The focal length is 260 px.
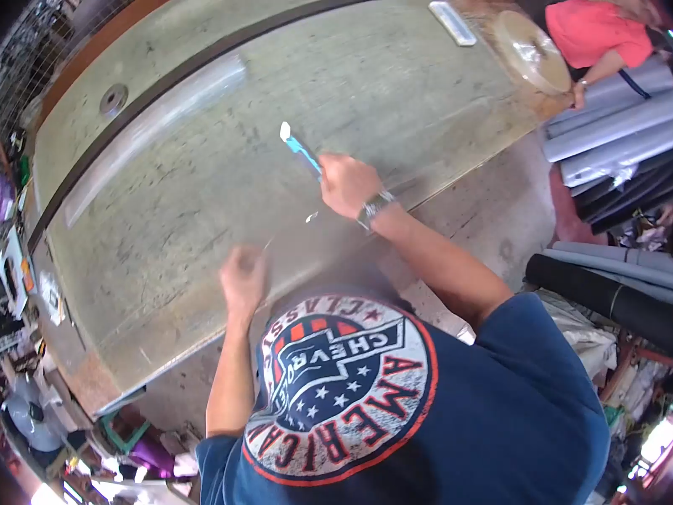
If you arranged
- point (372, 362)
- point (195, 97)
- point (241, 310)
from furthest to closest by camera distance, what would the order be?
point (195, 97) > point (241, 310) > point (372, 362)

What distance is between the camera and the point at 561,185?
140.4 cm

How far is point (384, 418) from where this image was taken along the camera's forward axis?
0.17 metres

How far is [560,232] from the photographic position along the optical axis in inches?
57.36

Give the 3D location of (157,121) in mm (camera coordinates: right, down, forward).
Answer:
(-409, -296, 429)

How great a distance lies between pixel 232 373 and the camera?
0.37m

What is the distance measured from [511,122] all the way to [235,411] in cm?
91.9

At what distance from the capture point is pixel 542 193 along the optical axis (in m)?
1.41

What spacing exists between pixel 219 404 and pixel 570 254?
208.7cm

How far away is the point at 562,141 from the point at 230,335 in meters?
2.41

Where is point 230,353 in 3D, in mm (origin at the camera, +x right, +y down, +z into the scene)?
(-174, 166, 378)

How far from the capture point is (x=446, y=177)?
1.721ft

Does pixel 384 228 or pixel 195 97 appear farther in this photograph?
pixel 195 97

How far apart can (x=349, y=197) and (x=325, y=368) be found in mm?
220

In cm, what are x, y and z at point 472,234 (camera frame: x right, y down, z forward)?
(79.4, -10.5, 136.9)

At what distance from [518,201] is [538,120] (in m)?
1.00

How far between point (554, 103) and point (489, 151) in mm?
495

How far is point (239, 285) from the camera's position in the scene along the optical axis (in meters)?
0.40

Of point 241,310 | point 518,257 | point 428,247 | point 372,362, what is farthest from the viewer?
point 518,257

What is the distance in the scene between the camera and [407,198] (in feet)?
1.71

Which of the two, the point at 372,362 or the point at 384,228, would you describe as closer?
the point at 372,362

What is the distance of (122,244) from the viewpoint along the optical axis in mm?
448

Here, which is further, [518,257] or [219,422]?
[518,257]
